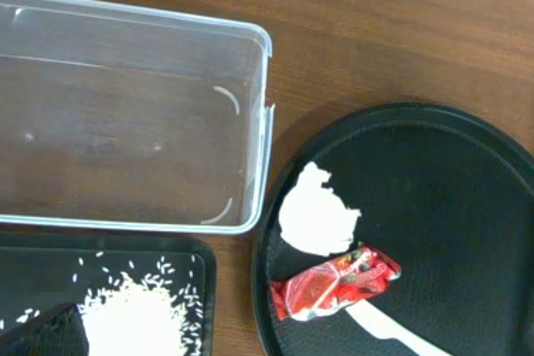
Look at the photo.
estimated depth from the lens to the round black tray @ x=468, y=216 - 50.9 cm
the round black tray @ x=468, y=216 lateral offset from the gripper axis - right: 16.8 cm
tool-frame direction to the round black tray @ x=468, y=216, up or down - down
